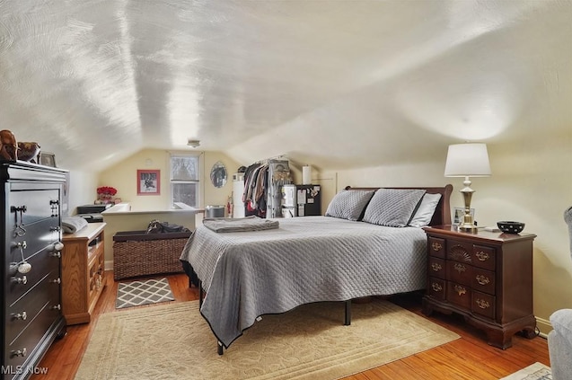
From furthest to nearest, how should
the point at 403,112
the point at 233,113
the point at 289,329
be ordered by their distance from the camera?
the point at 233,113
the point at 403,112
the point at 289,329

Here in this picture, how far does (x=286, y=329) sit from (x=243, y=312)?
1.84 feet

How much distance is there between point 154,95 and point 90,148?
74.8 inches

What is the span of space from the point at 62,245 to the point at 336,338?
2.00m

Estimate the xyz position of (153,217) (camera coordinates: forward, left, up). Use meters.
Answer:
(4.09, 1.79, -0.38)

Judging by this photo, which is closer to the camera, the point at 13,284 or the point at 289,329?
the point at 13,284

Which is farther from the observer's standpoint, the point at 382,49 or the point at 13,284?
the point at 382,49

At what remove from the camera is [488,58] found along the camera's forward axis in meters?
1.92

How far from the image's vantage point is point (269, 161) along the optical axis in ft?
18.5

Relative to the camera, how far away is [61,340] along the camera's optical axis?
2.12 meters

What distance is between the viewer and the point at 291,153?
533 cm

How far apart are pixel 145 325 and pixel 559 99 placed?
10.9ft

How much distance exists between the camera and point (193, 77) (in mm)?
2497

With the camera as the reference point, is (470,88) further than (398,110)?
No

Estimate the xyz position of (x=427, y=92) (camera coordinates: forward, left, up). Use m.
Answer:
(2.46, -1.15, 0.79)

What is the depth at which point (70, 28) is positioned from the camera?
1476 mm

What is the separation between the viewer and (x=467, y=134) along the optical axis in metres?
2.68

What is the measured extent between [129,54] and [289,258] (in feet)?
5.67

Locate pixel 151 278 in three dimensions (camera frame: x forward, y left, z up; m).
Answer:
(3.64, 1.62, -1.07)

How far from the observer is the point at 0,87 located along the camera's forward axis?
1678 millimetres

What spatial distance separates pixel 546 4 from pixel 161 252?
3978mm

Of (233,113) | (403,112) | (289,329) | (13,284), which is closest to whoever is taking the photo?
(13,284)

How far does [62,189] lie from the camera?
87.4 inches
